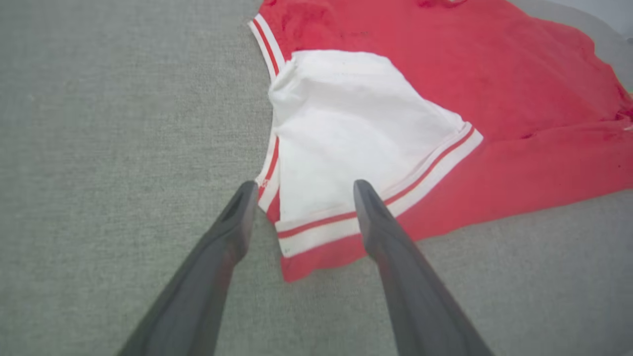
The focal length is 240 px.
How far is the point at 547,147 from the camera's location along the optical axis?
0.204m

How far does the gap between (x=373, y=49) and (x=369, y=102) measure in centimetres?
8.9

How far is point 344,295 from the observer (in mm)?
142

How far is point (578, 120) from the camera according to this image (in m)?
0.230

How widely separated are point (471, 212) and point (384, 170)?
0.250 feet

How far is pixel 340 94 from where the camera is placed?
6.09 inches

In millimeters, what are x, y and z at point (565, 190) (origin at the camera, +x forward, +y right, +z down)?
(195, 213, 17)

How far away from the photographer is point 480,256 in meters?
0.167

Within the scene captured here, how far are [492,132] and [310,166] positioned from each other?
0.165 meters

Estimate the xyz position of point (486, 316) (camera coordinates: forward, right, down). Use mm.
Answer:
(156, 114, 98)

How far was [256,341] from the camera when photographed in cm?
12.6

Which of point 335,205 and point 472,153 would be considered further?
point 472,153

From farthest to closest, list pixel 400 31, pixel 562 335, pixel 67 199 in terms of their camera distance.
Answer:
pixel 400 31, pixel 562 335, pixel 67 199

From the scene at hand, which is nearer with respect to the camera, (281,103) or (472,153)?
(281,103)

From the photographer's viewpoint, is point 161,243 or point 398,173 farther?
point 398,173

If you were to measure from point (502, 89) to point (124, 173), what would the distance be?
320 millimetres

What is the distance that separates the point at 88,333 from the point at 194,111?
13.6cm

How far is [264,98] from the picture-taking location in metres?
0.178

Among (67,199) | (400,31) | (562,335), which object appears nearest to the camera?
(67,199)

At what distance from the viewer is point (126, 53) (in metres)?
0.176

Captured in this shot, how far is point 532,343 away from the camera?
159 mm

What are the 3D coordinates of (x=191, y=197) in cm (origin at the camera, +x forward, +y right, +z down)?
(14.2, -7.3, 1.6)
